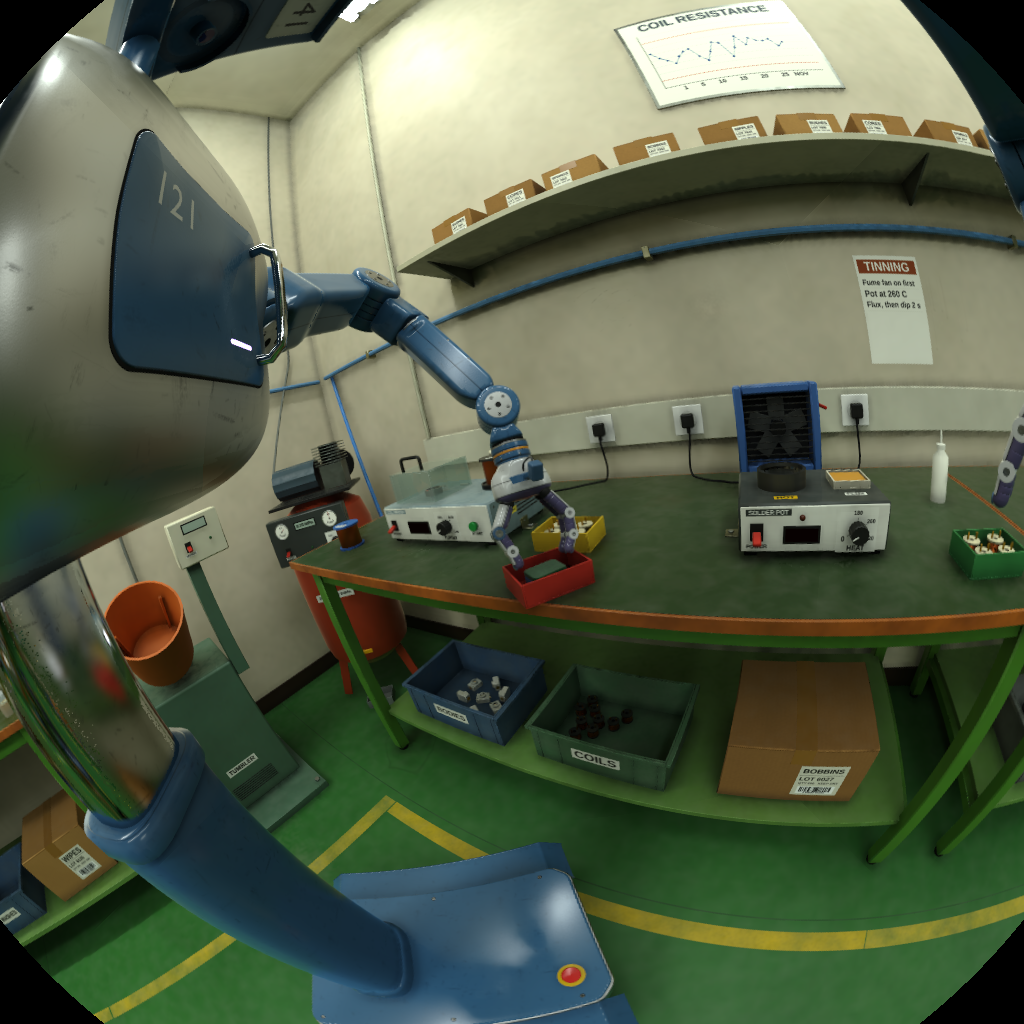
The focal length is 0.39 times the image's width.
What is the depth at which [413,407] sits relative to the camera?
1.57m

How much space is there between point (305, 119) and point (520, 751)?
3.29 metres

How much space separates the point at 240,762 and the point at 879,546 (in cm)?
180.1

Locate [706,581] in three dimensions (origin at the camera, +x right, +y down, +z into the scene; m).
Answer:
(0.285, 0.102, 0.524)

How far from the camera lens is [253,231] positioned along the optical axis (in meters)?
0.20

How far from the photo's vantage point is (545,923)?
0.43m

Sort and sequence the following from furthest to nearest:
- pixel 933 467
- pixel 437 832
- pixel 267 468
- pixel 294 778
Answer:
1. pixel 267 468
2. pixel 294 778
3. pixel 437 832
4. pixel 933 467

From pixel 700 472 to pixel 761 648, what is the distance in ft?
2.18

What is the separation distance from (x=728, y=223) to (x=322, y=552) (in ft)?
4.97

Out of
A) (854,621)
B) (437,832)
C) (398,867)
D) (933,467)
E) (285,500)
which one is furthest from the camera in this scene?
(285,500)

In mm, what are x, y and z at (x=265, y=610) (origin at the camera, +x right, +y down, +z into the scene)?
(-1182, 473, 1598)

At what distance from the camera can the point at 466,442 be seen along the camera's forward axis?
1458 millimetres

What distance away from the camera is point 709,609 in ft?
1.50

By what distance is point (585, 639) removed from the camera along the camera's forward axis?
55.52 inches

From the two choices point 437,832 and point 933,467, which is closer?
point 933,467

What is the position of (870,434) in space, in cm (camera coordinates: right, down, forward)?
(97.2, -21.0, 74.2)

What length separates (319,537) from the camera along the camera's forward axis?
1.31 m

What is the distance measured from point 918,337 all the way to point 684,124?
34.54 inches

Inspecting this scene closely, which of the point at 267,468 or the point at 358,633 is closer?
the point at 358,633

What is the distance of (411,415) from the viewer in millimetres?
1592

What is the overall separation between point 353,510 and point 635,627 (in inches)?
48.45

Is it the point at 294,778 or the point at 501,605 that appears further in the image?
the point at 294,778

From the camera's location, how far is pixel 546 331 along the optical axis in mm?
1160
